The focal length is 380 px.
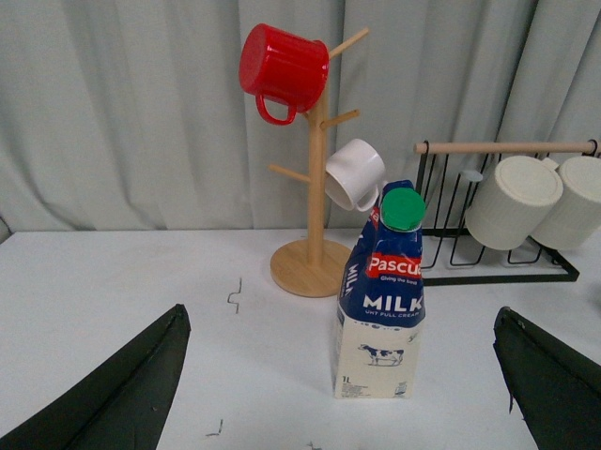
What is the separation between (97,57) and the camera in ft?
1.54

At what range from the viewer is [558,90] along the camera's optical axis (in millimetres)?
491

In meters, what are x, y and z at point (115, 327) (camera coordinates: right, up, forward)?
(-0.222, -0.117, 0.449)

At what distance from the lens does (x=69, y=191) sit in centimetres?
58.3

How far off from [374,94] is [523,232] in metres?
0.25

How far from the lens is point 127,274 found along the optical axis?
1.757 ft

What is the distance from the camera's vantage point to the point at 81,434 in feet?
0.20

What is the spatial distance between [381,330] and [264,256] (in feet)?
0.98

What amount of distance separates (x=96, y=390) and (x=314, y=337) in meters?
0.38

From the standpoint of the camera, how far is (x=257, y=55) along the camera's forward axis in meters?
0.36

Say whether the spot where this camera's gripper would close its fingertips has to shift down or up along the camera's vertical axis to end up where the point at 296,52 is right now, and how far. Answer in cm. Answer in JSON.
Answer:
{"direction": "up", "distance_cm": 19.2}

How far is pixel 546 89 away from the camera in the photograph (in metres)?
0.49

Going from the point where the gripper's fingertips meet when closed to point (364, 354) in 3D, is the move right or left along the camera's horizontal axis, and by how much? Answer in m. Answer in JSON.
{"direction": "right", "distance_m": 0.047}

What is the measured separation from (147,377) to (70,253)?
59.8cm

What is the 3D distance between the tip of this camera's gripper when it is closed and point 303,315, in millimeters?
372

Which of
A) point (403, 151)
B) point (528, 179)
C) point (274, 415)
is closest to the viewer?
point (274, 415)

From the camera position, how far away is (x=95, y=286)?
1.687ft

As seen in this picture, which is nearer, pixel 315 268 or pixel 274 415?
pixel 274 415

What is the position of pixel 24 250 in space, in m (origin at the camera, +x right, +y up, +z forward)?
(-0.436, -0.032, 0.588)

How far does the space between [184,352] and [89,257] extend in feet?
1.83

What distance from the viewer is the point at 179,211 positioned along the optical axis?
605 mm

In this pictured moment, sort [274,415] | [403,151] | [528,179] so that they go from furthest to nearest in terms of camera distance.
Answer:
1. [403,151]
2. [528,179]
3. [274,415]

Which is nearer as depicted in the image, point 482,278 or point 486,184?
point 486,184

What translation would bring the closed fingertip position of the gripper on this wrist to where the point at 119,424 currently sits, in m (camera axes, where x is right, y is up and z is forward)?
(-0.043, -0.015, -0.032)

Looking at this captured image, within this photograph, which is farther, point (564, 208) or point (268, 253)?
point (268, 253)

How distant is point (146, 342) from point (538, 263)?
0.60m

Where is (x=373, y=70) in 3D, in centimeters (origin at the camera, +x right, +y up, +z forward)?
(9.2, 20.1, 46.9)
